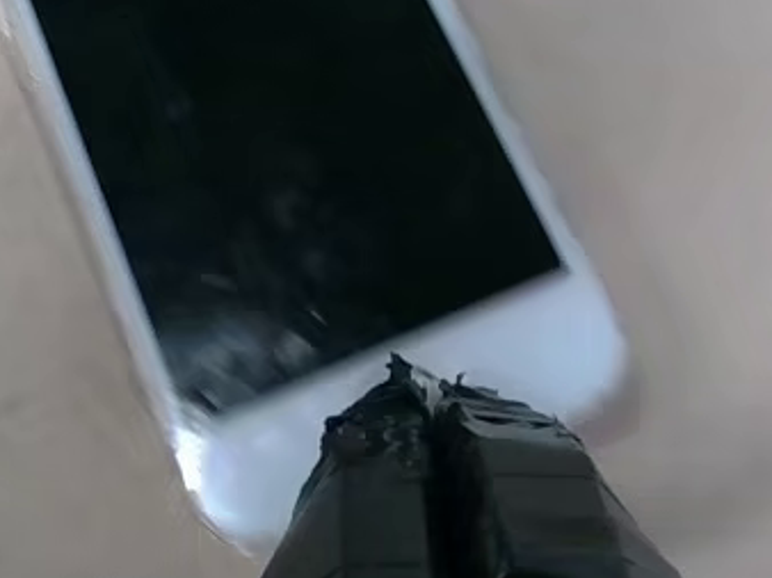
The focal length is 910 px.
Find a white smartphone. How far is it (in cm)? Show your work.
Pixel: (309, 193)
Endpoints: (71, 191), (467, 25)
Apparent span = √((467 − 71)² + (191 − 25)²) = 429 px
True span ≈ 5.8 cm
Depth = focal length × true span ÷ apparent span = 910 × 5.8 ÷ 429 = 12.3 cm
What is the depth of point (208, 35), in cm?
12.4
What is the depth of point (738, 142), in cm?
12.3
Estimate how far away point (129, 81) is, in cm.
12.3
